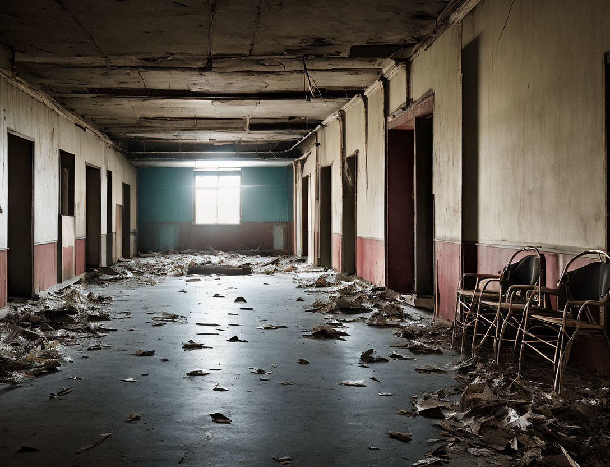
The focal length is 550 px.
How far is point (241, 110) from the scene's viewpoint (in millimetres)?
11328

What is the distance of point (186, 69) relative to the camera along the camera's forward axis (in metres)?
7.88

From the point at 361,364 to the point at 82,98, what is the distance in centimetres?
771

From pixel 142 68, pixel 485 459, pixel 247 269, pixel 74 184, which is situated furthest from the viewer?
pixel 247 269

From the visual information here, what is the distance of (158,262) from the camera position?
50.2 feet

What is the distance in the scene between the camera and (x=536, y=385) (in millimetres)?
3547

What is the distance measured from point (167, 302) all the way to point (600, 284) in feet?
19.5

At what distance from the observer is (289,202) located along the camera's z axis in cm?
1955

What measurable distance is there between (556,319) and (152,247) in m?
17.4

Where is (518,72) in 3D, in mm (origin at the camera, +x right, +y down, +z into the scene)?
(1783, -1339, 4594)

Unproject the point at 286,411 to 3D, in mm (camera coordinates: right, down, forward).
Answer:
(-107, 1046, 3238)

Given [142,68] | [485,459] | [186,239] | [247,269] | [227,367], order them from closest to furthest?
[485,459] → [227,367] → [142,68] → [247,269] → [186,239]

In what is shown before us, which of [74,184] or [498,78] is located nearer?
[498,78]

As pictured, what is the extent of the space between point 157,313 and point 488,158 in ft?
14.2

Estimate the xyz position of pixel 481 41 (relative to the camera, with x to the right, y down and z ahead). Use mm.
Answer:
(1696, -1836, 5285)

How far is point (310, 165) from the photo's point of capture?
1501 centimetres

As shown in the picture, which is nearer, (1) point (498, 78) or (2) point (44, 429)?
(2) point (44, 429)

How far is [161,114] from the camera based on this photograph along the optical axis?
11602 mm

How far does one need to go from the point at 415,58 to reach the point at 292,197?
12.6 meters

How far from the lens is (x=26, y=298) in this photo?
26.0 ft

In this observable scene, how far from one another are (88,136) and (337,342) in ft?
29.6

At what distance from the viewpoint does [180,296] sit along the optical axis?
8.52 meters

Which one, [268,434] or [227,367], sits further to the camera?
[227,367]
